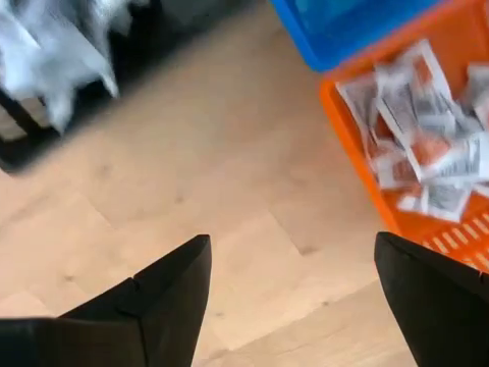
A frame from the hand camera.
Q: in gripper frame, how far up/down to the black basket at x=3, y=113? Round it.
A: Up by 3 cm.
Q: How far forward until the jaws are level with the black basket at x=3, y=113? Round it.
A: 8 cm.
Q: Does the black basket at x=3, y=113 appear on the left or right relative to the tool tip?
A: Left.
